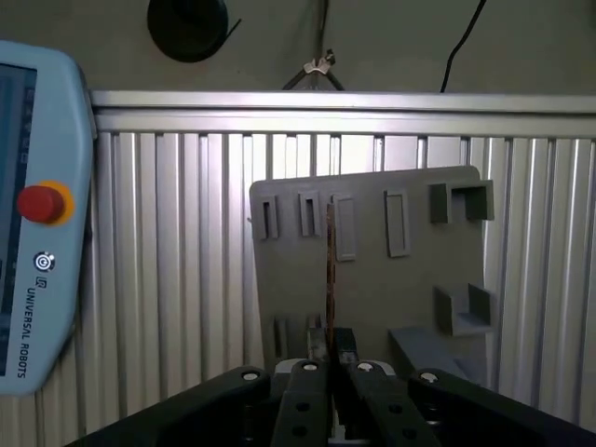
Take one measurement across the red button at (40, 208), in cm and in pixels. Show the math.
Real size ~ 2.8 cm
Edge pixels: (40, 186), (40, 223)
Apparent size = 223 - 186 = 37 px
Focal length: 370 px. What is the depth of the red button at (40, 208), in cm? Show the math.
Depth = focal length * real size / apparent size = 370 * 2.8 / 37 = 28.0 cm
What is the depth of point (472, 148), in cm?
33.2
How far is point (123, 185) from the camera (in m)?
0.332
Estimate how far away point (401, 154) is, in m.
0.332
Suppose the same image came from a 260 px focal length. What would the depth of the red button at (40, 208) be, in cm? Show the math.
Depth = focal length * real size / apparent size = 260 * 2.8 / 37 = 19.7 cm
